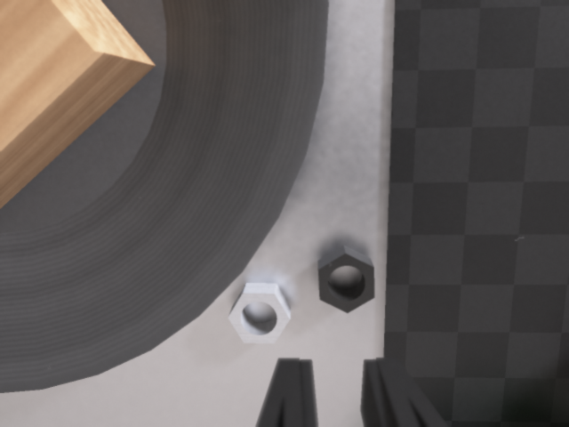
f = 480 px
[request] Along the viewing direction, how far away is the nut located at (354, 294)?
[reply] Maybe 14.3 cm.
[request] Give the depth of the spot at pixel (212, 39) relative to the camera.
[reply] About 12.4 cm from the camera.
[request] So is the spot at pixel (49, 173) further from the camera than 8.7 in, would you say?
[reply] no
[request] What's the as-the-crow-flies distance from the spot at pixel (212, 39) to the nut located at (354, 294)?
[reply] About 8.2 cm, straight-line.
